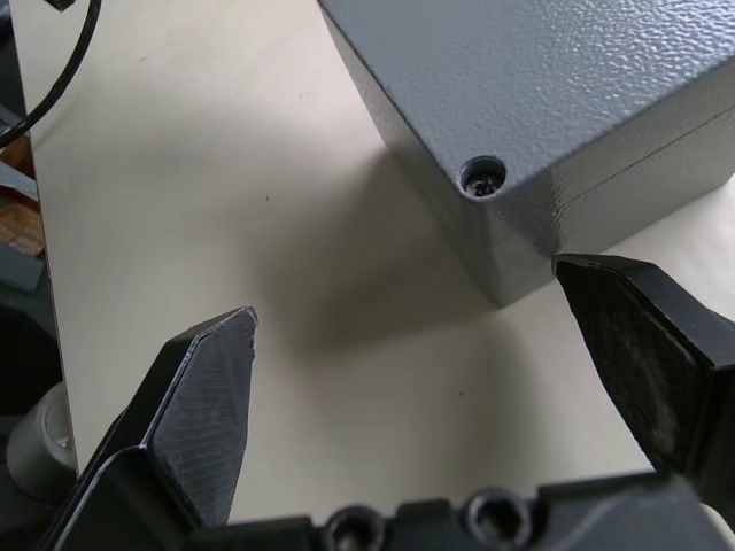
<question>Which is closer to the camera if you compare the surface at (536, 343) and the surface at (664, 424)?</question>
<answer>surface at (664, 424)</answer>
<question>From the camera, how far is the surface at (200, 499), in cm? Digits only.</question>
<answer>7</answer>
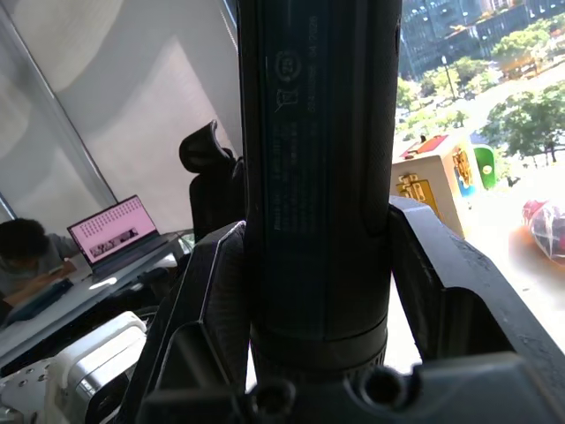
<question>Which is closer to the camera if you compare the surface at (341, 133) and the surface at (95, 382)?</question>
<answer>surface at (341, 133)</answer>
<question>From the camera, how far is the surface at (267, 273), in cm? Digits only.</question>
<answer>8</answer>
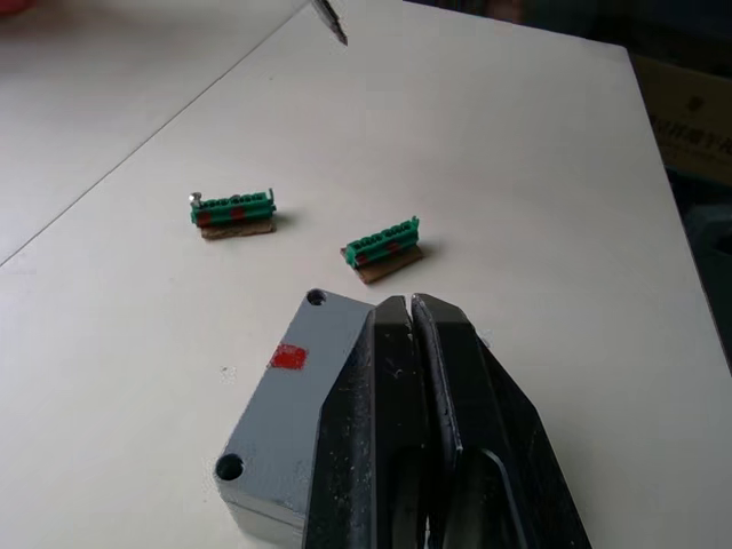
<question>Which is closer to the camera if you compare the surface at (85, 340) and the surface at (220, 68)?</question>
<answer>surface at (85, 340)</answer>
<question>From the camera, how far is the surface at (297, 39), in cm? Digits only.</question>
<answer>46</answer>
